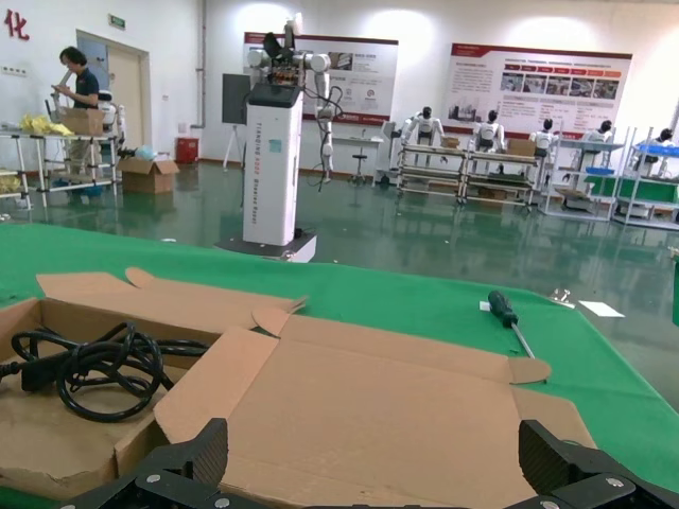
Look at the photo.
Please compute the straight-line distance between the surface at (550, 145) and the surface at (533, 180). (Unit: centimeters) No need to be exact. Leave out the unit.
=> 51
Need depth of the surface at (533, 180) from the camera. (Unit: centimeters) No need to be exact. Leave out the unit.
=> 581
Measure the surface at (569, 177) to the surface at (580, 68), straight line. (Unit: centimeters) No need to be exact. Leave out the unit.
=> 153
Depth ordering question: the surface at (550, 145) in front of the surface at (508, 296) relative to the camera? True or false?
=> False.
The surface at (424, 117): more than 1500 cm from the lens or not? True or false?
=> False.
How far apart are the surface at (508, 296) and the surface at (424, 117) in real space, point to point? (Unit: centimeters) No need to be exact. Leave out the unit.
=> 577
